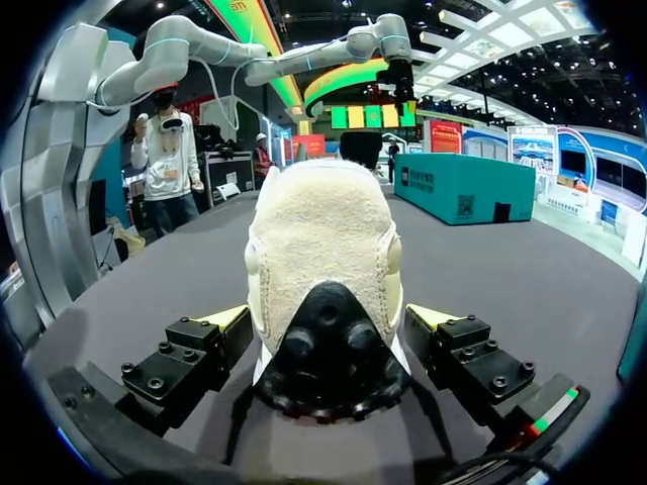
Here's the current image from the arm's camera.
Tell me if the spot at pixel 236,333 is nearer to the camera than 7.3 cm.
No.
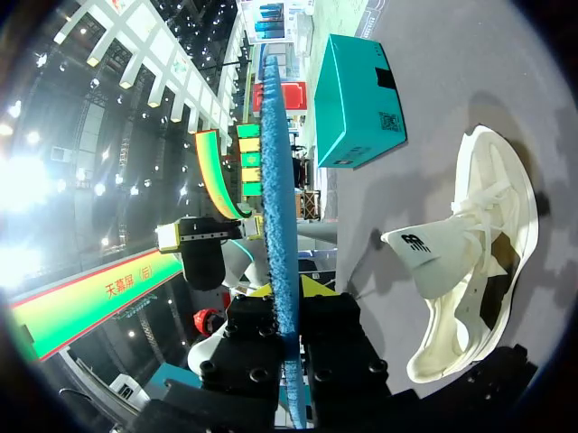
Tell me if the spot at pixel 179,116 is nearer to the camera than 350 cm.
No.
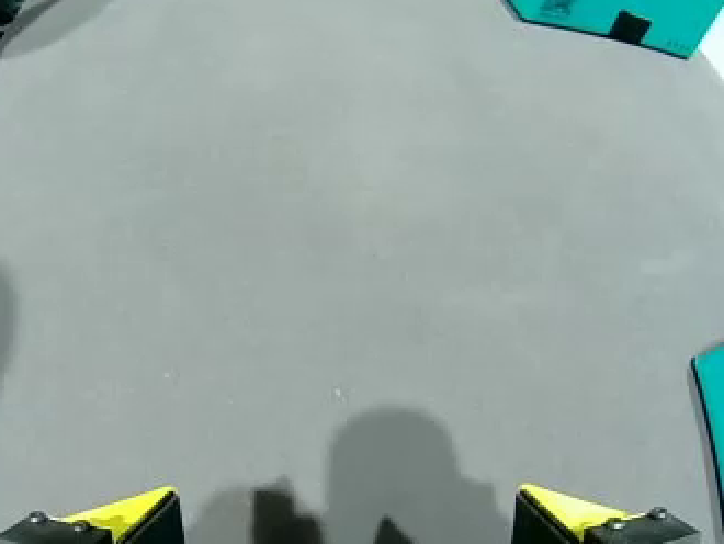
Tell me if the spot at pixel 700,209 is nearer to the camera than 70 cm.
Yes.
